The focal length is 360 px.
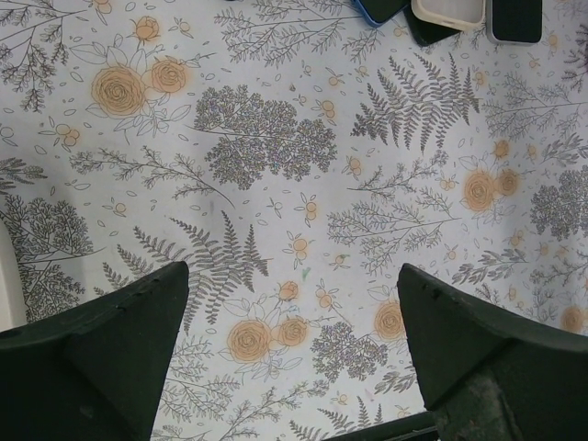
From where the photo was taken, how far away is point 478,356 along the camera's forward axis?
0.08m

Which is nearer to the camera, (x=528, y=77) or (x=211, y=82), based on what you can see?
(x=211, y=82)

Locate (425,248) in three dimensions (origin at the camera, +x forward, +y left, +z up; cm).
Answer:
(37.5, -13.7, -2.6)

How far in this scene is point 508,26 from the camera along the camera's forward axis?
0.38 metres

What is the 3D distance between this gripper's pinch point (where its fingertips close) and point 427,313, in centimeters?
5.7

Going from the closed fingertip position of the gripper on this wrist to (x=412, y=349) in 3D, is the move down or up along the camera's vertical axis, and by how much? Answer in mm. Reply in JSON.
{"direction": "down", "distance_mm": 26}

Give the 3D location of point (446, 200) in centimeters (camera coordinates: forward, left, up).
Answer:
(38.0, -16.0, 2.5)

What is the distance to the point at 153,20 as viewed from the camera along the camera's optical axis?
0.946 ft

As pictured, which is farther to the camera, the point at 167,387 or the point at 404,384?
the point at 404,384

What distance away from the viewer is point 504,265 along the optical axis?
40.8 cm

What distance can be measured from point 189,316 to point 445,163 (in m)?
0.30

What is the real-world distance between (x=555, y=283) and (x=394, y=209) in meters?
0.24

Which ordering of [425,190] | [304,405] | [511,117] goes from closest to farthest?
[304,405] → [425,190] → [511,117]

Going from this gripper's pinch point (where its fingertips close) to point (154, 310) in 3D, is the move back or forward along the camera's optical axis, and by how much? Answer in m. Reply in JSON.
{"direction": "back", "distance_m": 0.036}

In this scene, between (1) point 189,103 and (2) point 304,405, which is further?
(2) point 304,405

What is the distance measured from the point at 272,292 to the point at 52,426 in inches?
10.30

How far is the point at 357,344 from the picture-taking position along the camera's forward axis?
358 mm

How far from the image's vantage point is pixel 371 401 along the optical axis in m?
0.37

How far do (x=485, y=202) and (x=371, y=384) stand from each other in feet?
0.76

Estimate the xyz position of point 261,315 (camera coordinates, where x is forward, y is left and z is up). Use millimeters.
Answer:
(328, 31, -84)

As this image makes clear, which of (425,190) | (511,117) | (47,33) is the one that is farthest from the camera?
(511,117)

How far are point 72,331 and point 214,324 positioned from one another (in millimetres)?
250

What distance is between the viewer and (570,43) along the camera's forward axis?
1.378 feet

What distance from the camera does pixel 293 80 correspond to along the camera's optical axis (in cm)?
32.5

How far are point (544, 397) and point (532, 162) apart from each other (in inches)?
17.03

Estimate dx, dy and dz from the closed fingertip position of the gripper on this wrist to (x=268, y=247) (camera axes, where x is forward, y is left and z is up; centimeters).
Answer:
(17.7, 2.2, -0.2)

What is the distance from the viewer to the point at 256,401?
33.0cm
